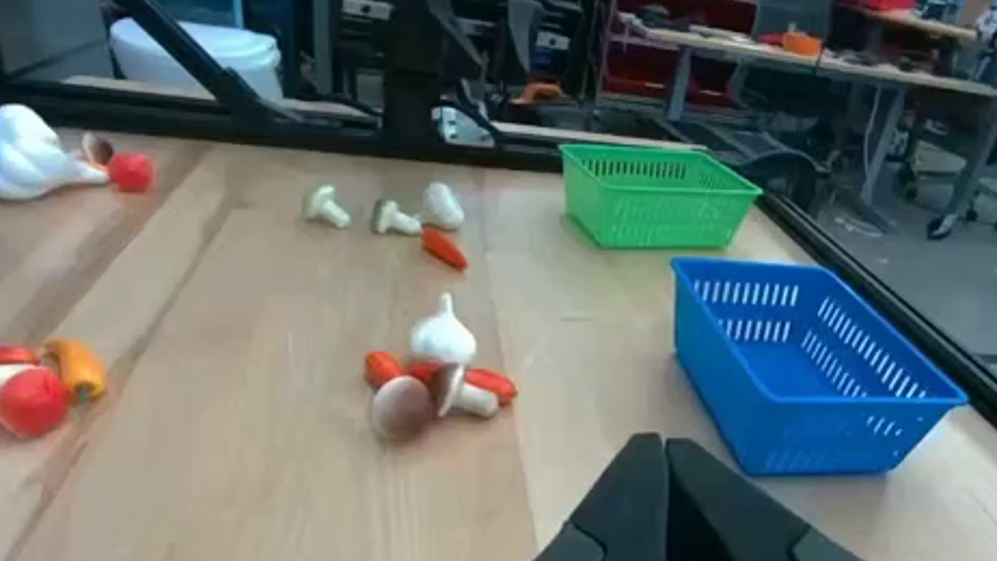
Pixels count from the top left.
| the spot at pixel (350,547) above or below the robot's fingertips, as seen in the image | below |
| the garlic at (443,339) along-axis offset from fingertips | 264 mm |
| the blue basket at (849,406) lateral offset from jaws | 107 mm right |
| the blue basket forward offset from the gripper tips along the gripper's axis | 198 mm |
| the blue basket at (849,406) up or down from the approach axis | down |
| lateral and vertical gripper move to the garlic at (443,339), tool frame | 93 mm left, then 76 mm down |
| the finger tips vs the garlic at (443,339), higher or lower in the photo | lower |
